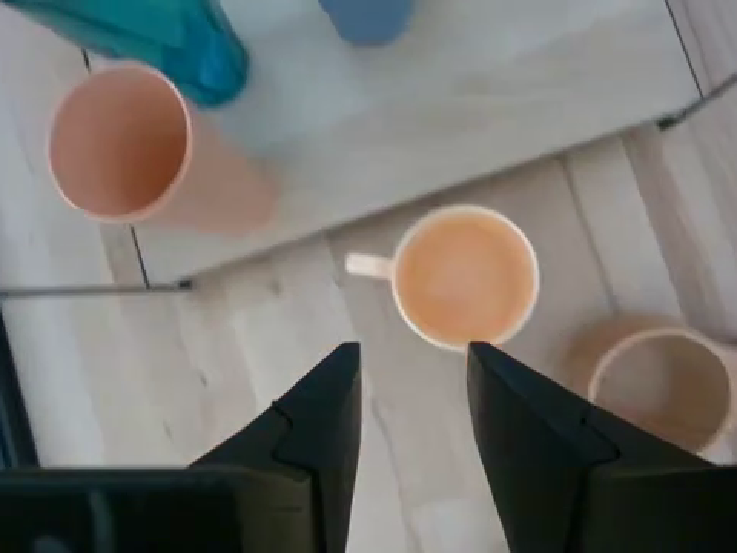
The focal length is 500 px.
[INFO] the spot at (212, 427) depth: 398 mm
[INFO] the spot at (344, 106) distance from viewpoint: 355 mm
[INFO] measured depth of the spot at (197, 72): 317 mm
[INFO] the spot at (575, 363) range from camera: 331 mm
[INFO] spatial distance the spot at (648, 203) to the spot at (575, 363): 133 mm
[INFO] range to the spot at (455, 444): 370 mm
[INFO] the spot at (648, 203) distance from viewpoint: 360 mm
